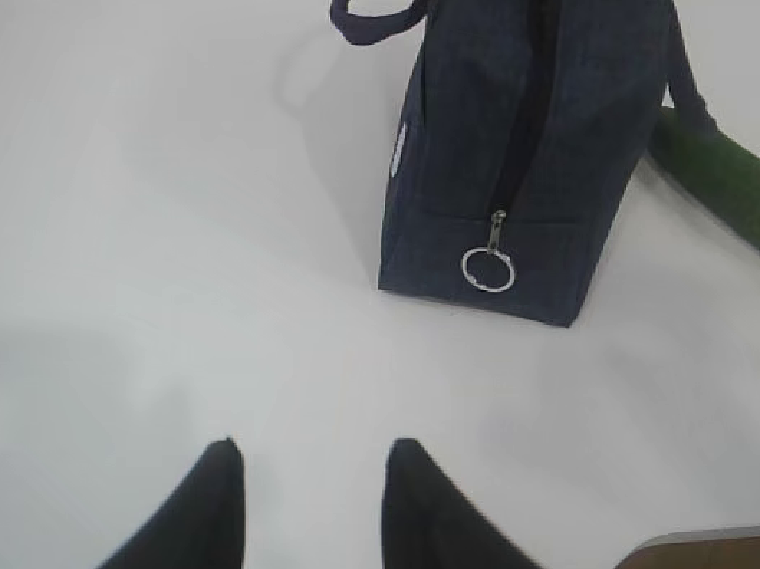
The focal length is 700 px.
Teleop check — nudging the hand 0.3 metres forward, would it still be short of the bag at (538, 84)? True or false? false
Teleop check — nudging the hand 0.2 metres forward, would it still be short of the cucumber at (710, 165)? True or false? true
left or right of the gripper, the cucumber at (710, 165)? Pretty sure it's right.
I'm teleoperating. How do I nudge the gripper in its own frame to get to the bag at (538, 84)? It's 0.07 metres right, 0.06 metres up and 0.14 metres forward.
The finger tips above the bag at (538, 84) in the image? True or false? False.
